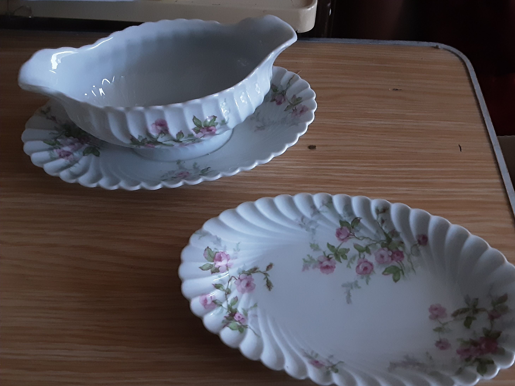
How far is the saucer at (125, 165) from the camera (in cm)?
38.6
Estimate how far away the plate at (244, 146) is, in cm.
38.6
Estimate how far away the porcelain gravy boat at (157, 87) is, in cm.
35.5
